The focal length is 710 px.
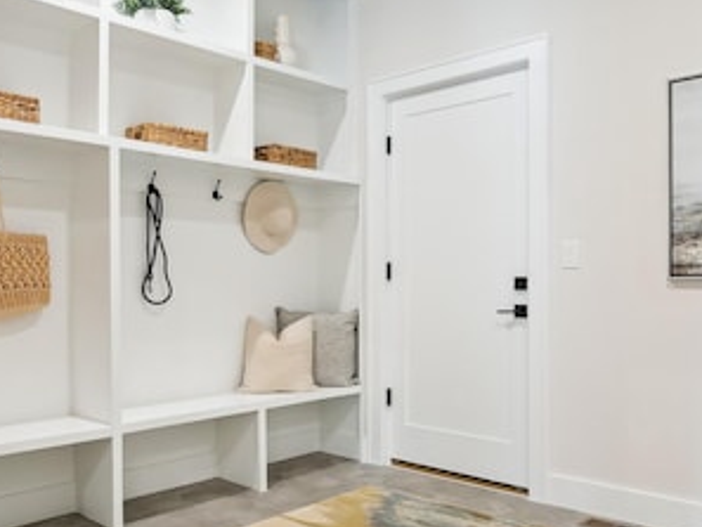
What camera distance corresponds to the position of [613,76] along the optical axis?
124 inches

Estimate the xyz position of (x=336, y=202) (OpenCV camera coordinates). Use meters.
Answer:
(-0.09, -0.36, 4.24)

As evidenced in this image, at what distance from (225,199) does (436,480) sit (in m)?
1.82

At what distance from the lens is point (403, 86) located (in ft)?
12.8

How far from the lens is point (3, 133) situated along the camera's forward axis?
8.86 feet

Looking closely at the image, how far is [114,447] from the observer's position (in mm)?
2823

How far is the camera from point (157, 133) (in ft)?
10.5

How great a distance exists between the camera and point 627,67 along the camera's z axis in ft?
10.2

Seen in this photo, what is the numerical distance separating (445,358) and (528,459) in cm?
67

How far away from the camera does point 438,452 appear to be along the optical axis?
3.76m

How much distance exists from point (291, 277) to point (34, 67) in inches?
69.1

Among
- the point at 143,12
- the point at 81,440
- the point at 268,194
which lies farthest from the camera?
the point at 268,194

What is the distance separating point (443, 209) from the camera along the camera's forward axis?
3.77 m

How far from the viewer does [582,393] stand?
10.5ft

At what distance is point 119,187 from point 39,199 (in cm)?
33

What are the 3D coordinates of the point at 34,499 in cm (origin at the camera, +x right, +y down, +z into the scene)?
(-135, 101, 296)

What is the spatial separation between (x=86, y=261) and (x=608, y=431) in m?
2.35

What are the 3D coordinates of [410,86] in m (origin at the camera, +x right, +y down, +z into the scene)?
(0.31, -0.95, 3.88)

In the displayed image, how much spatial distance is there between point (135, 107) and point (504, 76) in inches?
70.7

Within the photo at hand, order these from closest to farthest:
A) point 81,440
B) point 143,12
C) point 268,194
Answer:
1. point 81,440
2. point 143,12
3. point 268,194

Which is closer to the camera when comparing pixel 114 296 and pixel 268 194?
pixel 114 296

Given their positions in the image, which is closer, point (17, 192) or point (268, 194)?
point (17, 192)
